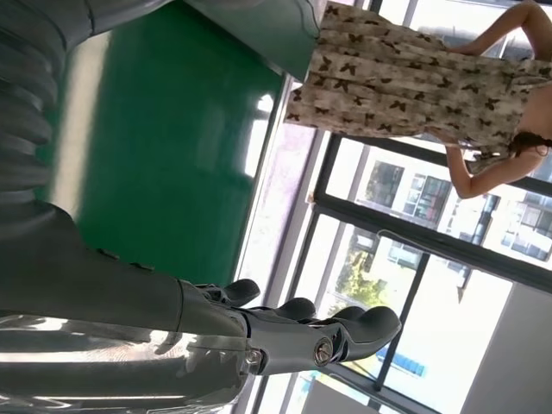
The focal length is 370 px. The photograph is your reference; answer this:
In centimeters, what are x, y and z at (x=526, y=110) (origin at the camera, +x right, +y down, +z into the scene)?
(69.1, -26.6, 97.8)

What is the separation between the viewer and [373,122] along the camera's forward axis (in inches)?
45.19

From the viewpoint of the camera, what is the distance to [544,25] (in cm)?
99.5

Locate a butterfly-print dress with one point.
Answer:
[417,78]

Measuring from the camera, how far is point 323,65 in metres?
1.122

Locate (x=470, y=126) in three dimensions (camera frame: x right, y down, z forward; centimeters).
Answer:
(56.3, -23.4, 103.9)

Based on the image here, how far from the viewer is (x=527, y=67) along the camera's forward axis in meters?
0.971

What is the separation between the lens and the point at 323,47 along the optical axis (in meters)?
1.114

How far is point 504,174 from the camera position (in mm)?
1070

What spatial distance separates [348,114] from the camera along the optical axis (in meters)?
1.159

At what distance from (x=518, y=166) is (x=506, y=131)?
115 mm

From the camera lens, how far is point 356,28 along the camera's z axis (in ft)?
3.570
